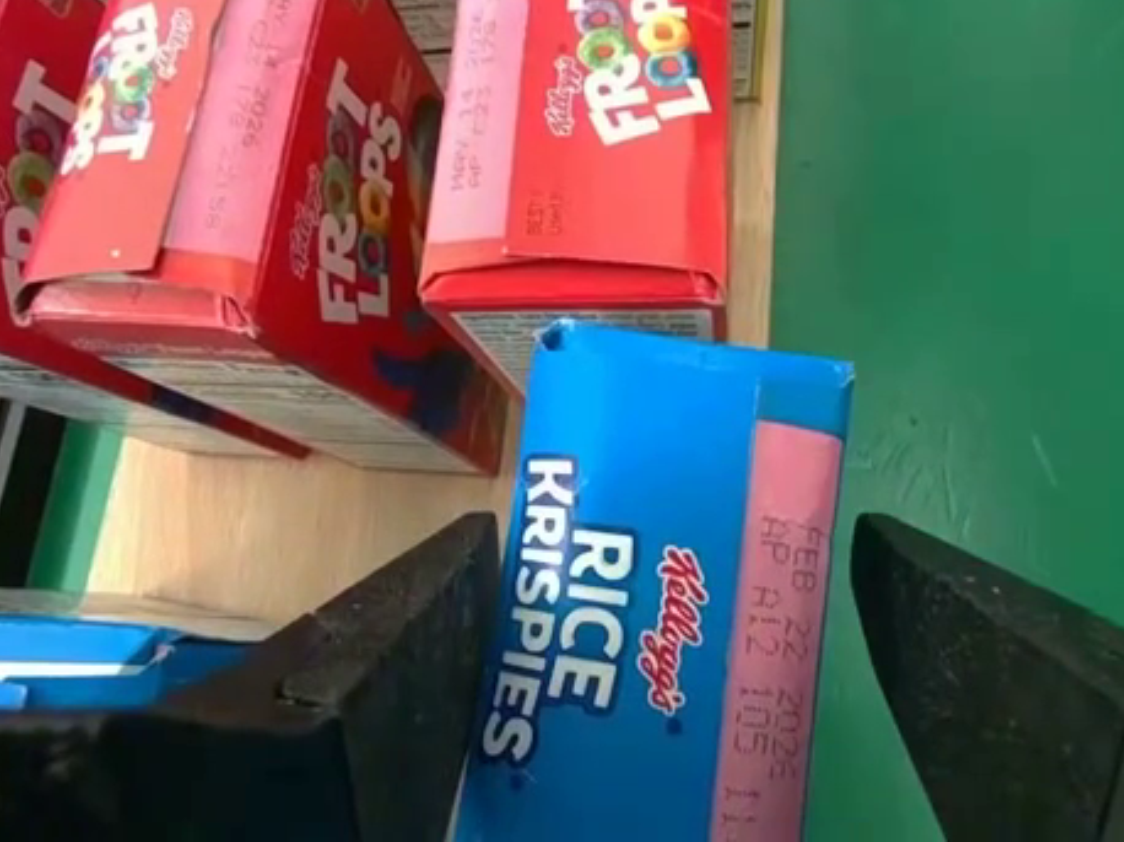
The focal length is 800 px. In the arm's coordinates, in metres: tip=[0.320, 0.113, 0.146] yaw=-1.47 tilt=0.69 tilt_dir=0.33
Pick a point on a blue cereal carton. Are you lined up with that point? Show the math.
Blue cereal carton: pixel (651, 673)
Going straight down, the gripper lands at: (679, 546)
Error right in the image ≈ -0.001 m
Error up in the image ≈ -0.017 m
Image right, in the arm's axes = (cos(yaw), sin(yaw)) = (cos(-1.47), sin(-1.47)) = (0.101, -0.995)
Image up, in the arm's axes = (-sin(yaw), cos(yaw)) = (0.995, 0.101)
Move = error right × image right + error up × image up = -0.001 × (0.101, -0.995) + (-0.017) × (0.995, 0.101) = (-0.017, -0.001) m
Goal = tip + move = (0.320, 0.113) + (-0.017, -0.001) = (0.303, 0.112) m
Distance to move = √((-0.017)² + (-0.001)²) = 0.017 m
Lined up (within 0.02 m)? 0.017 < 0.02, so yes
